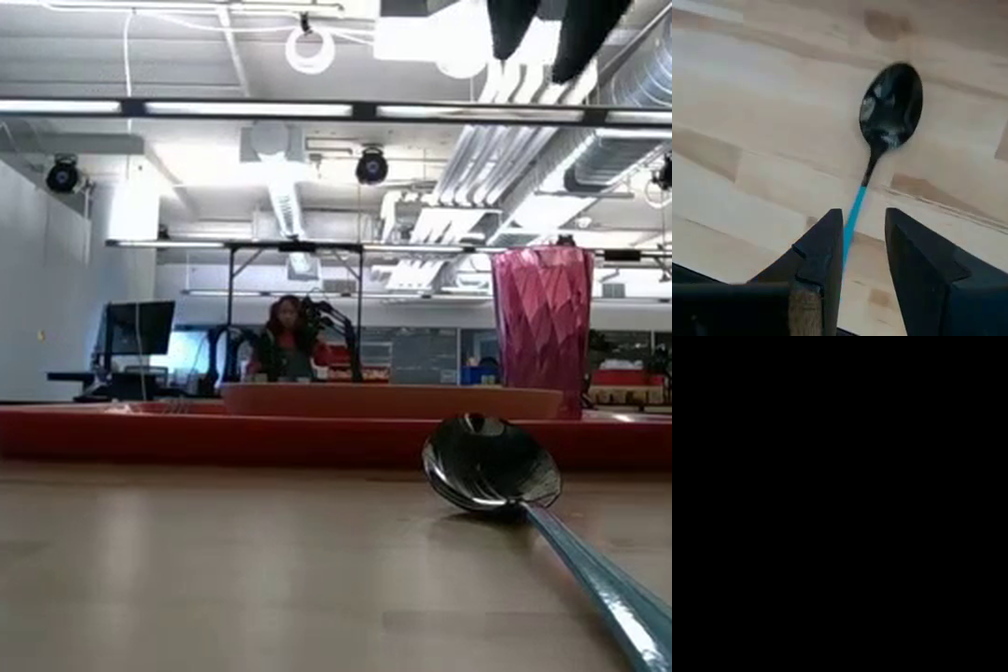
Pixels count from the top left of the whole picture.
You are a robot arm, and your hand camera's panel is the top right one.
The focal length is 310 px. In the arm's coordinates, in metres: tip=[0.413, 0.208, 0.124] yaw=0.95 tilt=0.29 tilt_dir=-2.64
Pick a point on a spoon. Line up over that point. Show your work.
Spoon: at (890, 97)
Where the gripper would land: (896, 155)
Gap right in the image ≈ -0.004 m
Gap up in the image ≈ 0.042 m
Image right, in the arm's axes = (cos(yaw), sin(yaw)) = (cos(0.95), sin(0.95)) = (0.582, 0.813)
Image up, in the arm's axes = (-sin(yaw), cos(yaw)) = (-0.813, 0.582)
Move = gap right × image right + gap up × image up = -0.004 × (0.582, 0.813) + 0.042 × (-0.813, 0.582) = (-0.036, 0.021) m
Goal = tip + move = (0.413, 0.208) + (-0.036, 0.021) = (0.377, 0.229) m
Length of the move = √((-0.036)² + 0.021²) = 0.042 m
Lined up before moving (within 0.02 m)? 0.042 ≥ 0.02, so no
